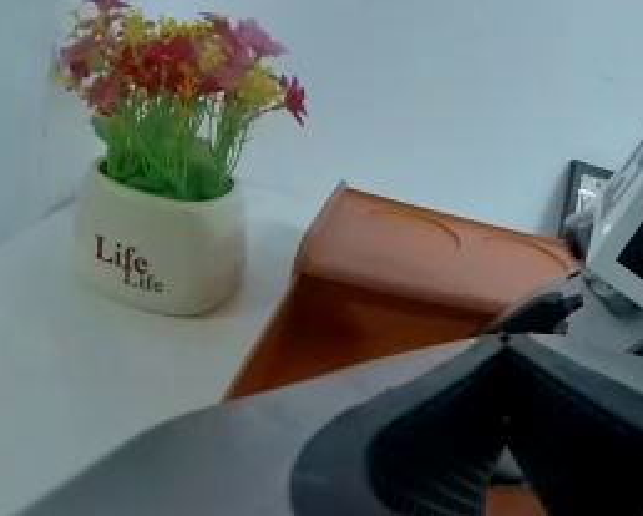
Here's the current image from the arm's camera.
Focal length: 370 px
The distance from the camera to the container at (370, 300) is 9.6 in.
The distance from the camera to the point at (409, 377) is 3.5 in.
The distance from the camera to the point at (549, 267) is 11.5 in.
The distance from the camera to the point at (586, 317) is 5.2 in.
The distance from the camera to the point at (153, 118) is 9.1 in.
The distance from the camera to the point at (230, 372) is 10.1 in.
